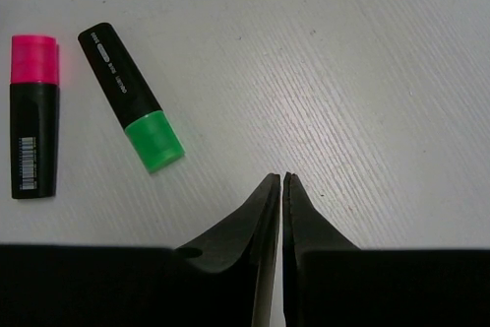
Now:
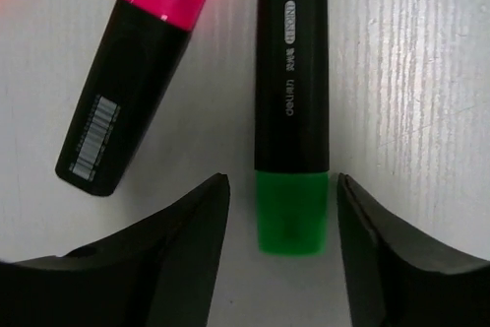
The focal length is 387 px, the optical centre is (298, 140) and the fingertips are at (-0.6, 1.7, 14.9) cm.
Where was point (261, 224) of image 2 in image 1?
[140, 156]
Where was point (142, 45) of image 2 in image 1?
[33, 100]
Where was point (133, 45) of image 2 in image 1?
[27, 102]
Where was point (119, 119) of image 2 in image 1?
[37, 144]
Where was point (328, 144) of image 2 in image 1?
[154, 97]
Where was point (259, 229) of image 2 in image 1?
[142, 161]
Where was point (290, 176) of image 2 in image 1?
[139, 121]
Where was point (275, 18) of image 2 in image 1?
[95, 54]
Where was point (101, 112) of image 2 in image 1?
[25, 146]
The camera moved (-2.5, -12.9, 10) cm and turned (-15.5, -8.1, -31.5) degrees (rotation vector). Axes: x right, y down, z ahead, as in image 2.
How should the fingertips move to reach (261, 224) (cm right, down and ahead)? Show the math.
In image 1: (140, 156)
Lens distortion: small
With the camera's turn undone = (140, 156) rotated by (15.5, 8.1, 31.5) degrees = (235, -16)
Parallax in y = -16 - 224 = -240 px
Pixels from centre = -16 - 140 = -156 px
Depth = (focal length · move down - pixels from centre · move ahead) / parallax = (387 · (-12.9) - (-156) · 10) / (-240) = (-4992.3 - (-1560)) / (-240) = -3432.3 / (-240) = 14.3 cm
Right of the camera = (x - centre x) · depth / focal length = (261 - 298) · 14.3 / 387 = -1.4 cm
Down from the camera = (y - centre y) · depth / focal length = (224 - 140) · 14.3 / 387 = 3.1 cm
From the fingertips = (right, down, depth) - fingertips = (-1.4, 3.1, 14.3) - (-0.6, 1.7, 14.9) = (-0.8, 1.4, -0.6) cm
Between the fingers? yes
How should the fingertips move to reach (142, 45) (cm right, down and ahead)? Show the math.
In image 1: (33, 100)
Lens distortion: small
With the camera's turn undone = (33, 100) rotated by (15.5, 8.1, 31.5) degrees = (169, -126)
Parallax in y = -126 - 45 = -171 px
Pixels from centre = -126 - 140 = -266 px
Depth = (focal length · move down - pixels from centre · move ahead) / parallax = (387 · (-12.9) - (-266) · 10) / (-171) = (-4992.3 - (-2660)) / (-171) = -2332.3 / (-171) = 13.6 cm
Right of the camera = (x - centre x) · depth / focal length = (142 - 298) · 13.6 / 387 = -5.5 cm
Down from the camera = (y - centre y) · depth / focal length = (45 - 140) · 13.6 / 387 = -3.3 cm
From the fingertips = (right, down, depth) - fingertips = (-5.5, -3.3, 13.6) - (-0.6, 1.7, 14.9) = (-4.9, -5.0, -1.3) cm
Between the fingers? no
